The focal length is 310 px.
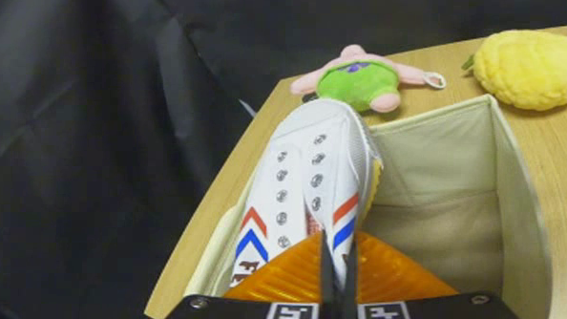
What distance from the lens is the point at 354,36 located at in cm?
71.4

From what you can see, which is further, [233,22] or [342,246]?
[233,22]

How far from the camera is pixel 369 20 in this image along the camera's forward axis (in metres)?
0.66

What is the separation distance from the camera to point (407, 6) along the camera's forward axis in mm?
594

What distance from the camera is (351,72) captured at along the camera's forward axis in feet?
1.41

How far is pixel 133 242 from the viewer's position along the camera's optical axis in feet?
2.64

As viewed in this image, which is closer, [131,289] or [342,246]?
[342,246]

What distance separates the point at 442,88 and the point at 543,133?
0.649ft

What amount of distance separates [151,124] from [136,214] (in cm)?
30.3

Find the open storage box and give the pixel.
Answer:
(517,199)

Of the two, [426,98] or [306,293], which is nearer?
[306,293]

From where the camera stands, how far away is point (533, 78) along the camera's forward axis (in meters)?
0.26

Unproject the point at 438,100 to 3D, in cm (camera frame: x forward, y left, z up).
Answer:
(42.7, -23.6, 10.0)

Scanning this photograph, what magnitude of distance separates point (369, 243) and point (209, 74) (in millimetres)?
965

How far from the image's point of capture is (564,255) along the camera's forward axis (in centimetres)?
18.6

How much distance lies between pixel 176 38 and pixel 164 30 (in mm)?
51

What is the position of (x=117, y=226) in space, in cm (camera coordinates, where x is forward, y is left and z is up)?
(77.6, 47.0, -22.5)

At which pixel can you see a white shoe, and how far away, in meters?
[304, 189], 0.157 meters

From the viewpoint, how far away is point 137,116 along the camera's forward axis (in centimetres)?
84.3
